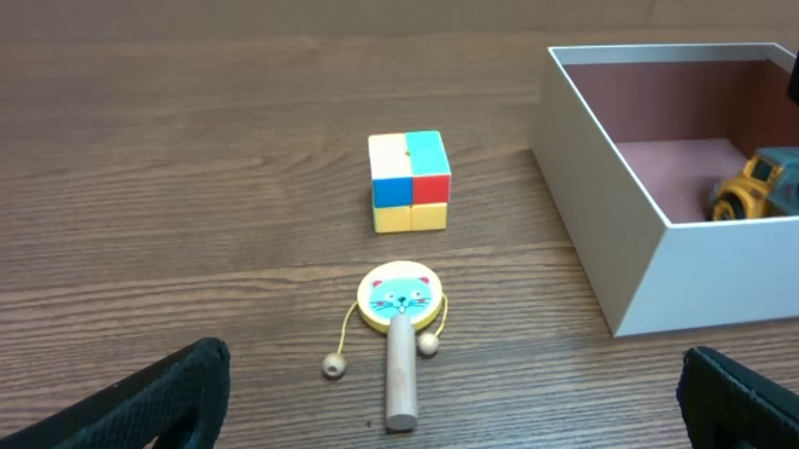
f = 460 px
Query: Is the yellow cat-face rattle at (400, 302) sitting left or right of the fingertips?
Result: left
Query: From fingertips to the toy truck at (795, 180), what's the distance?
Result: around 27.7 cm
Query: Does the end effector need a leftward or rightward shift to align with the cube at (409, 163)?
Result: left
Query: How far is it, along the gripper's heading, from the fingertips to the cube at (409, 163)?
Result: around 20.7 cm
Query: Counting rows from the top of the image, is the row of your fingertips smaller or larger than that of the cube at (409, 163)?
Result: larger
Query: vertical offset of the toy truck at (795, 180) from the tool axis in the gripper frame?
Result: 3.9 cm down
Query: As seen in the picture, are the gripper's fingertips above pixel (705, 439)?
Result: yes
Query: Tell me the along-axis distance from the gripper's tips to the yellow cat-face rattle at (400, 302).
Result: around 14.2 cm
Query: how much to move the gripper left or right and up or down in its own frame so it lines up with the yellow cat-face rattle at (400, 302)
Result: 3.1 cm left; 9.9 cm down
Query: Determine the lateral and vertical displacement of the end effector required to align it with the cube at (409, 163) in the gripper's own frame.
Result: 3.0 cm left; 3.8 cm down
